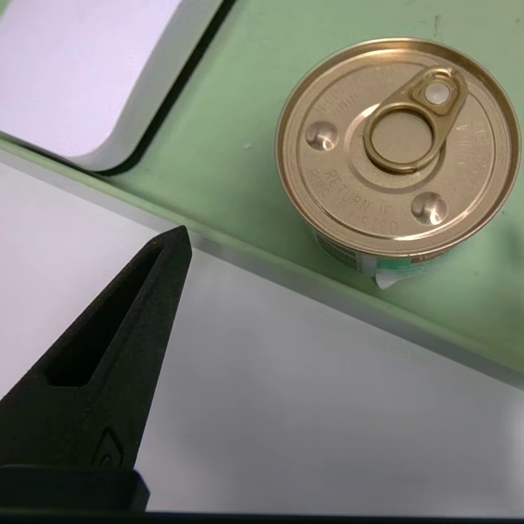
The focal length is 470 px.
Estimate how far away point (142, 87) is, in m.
0.152
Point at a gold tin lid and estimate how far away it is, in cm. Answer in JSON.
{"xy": [399, 140], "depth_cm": 12.2}
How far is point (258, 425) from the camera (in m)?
0.148
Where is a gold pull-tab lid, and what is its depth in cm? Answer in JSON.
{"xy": [431, 95], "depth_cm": 12.3}
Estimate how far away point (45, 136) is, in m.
0.150
